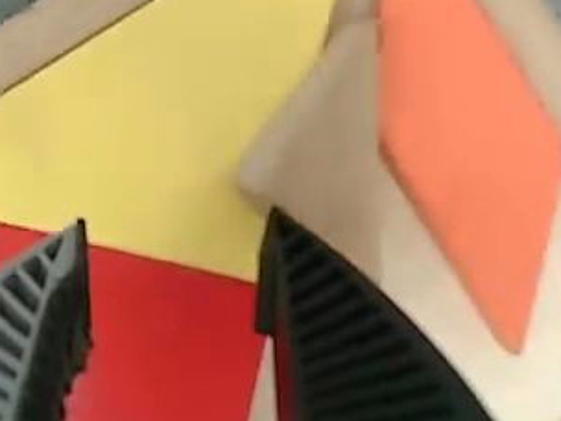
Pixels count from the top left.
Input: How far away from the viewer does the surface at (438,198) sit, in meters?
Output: About 0.146 meters from the camera.
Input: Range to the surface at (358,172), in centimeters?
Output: Close to 14.4 centimeters.
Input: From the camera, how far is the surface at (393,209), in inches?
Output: 5.8 inches, roughly.
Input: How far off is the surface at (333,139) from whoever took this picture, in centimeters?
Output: It's roughly 14.2 centimeters from the lens.
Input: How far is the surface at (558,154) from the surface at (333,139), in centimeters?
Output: 3.9 centimeters or so.
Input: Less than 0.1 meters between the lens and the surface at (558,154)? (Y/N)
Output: N
